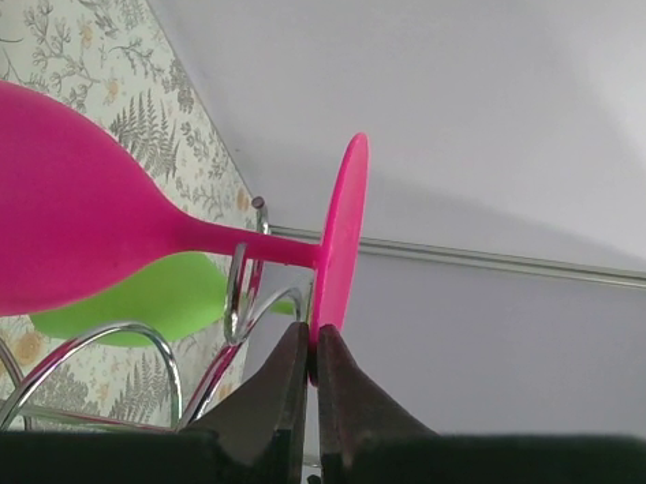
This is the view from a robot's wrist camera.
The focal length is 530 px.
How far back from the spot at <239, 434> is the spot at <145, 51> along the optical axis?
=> The depth of the spot at <145, 51> minus the depth of the spot at <239, 434> comes out to 48.3 cm.
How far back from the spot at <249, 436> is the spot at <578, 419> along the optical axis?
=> The depth of the spot at <578, 419> minus the depth of the spot at <249, 436> comes out to 97.6 cm.
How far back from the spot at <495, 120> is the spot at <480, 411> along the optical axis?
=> The depth of the spot at <480, 411> minus the depth of the spot at <495, 120> comes out to 39.6 cm.
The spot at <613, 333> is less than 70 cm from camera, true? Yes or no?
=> No.
